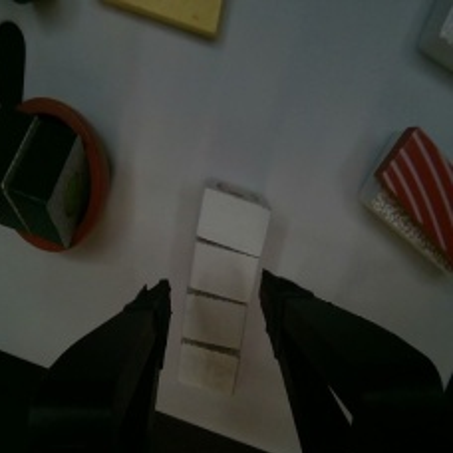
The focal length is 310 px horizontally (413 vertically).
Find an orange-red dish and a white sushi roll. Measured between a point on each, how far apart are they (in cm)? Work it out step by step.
Orange-red dish: at (98, 175), depth: about 18.4 cm
White sushi roll: at (225, 269), depth: about 18.1 cm
Offset in the image plane: about 8.5 cm
Depth offset = 18.4 - 18.1 = 0.3 cm
Straight-line distance = sqrt(offset in the image plane^2 + depth offset^2) = sqrt(8.5^2 + 0.3^2) = 8.5 cm
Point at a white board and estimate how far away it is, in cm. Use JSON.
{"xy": [322, 247], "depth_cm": 20.3}
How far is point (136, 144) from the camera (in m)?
0.21
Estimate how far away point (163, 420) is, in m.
0.25
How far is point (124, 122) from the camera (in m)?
0.21
